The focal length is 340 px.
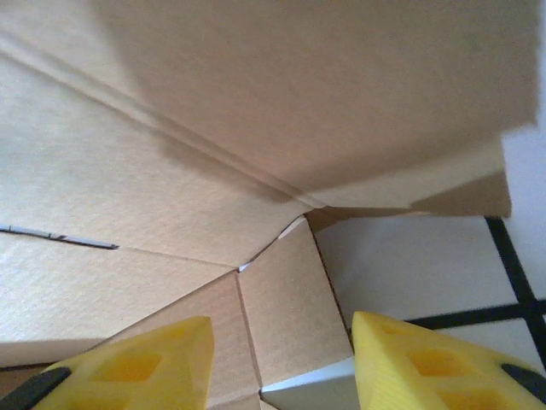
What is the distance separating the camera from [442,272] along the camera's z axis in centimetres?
10.0

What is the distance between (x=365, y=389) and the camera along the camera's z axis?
0.081m

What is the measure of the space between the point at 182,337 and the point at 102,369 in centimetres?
1.7

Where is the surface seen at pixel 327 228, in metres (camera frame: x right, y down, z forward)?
(0.021, 0.007, 0.127)

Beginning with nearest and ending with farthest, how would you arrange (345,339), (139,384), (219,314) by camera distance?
(139,384) → (345,339) → (219,314)

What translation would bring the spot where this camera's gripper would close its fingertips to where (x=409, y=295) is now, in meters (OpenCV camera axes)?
(0.040, -0.008, 0.011)

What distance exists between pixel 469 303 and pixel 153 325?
0.139 metres

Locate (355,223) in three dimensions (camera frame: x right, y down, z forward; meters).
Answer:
(0.030, 0.005, 0.121)

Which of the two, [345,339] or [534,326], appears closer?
[534,326]

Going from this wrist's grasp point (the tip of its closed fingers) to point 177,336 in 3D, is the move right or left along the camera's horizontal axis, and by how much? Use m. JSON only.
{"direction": "left", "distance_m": 0.024}

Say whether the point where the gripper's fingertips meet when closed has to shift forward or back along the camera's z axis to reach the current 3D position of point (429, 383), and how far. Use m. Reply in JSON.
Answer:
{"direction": "back", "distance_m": 0.035}

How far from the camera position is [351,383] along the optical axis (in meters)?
0.108

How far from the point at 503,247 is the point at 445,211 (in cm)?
1.8

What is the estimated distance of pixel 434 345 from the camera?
0.070 meters

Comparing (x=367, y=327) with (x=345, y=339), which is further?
(x=345, y=339)

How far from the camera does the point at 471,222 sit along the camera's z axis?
9.9 cm

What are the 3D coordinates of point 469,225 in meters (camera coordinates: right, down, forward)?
(0.058, 0.005, 0.099)

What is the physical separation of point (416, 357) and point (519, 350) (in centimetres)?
3.7

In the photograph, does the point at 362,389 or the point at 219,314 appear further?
the point at 219,314

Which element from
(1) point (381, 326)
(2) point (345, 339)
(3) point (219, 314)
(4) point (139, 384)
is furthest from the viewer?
(3) point (219, 314)

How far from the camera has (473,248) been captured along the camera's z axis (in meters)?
0.097

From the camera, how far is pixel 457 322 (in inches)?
3.74

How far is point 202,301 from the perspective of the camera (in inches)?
5.94

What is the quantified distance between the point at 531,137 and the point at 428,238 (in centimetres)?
4.0

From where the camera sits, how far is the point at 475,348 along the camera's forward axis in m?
0.069

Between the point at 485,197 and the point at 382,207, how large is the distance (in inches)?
1.19

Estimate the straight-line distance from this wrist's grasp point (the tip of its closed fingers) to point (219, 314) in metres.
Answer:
0.057
